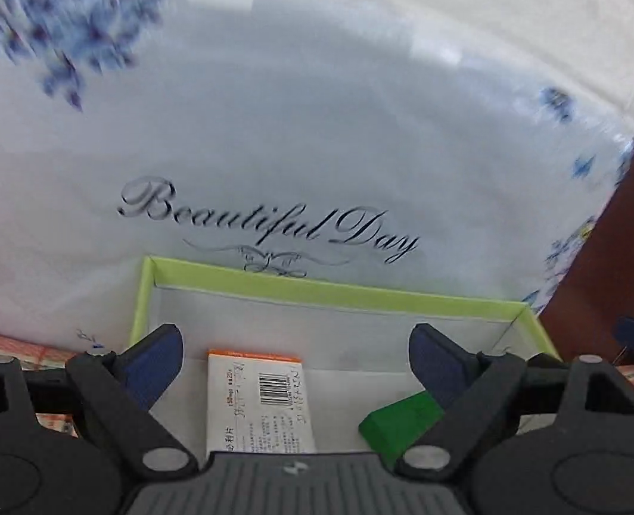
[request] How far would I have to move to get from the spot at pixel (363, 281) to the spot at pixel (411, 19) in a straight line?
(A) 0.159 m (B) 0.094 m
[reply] A
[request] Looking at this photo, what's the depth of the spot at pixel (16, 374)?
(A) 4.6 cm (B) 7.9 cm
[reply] B
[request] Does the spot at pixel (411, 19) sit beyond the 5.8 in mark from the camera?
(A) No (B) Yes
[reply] B
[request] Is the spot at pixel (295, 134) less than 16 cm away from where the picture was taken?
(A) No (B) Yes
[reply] A
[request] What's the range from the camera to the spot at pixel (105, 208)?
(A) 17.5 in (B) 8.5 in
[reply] B
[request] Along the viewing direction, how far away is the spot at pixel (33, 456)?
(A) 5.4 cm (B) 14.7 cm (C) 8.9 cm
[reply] A
